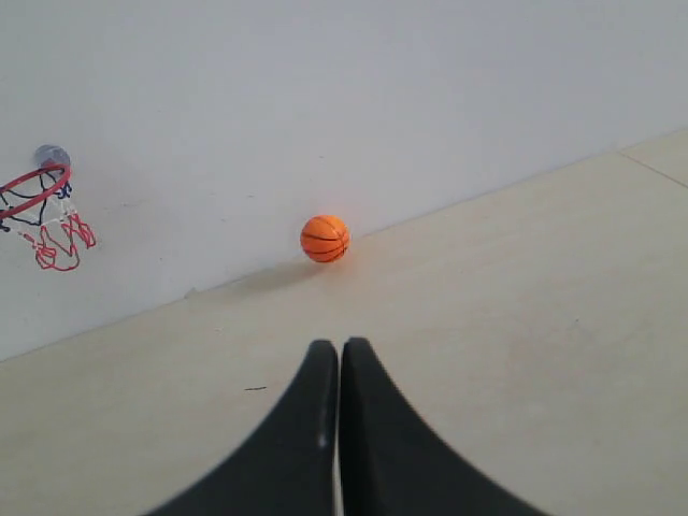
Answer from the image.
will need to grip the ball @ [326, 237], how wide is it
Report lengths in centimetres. 6.1 centimeters wide.
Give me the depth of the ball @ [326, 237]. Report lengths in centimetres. Approximately 65.8 centimeters.
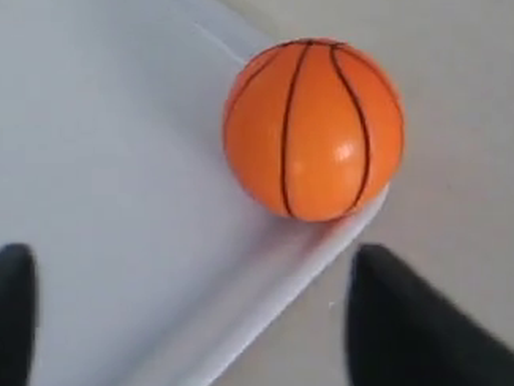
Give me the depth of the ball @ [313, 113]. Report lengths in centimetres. Approximately 21.9 centimeters.
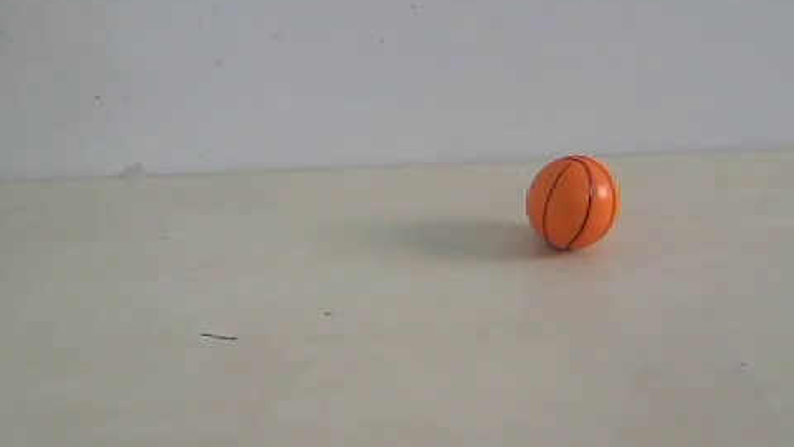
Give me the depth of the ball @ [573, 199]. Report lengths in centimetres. Approximately 51.8 centimeters.
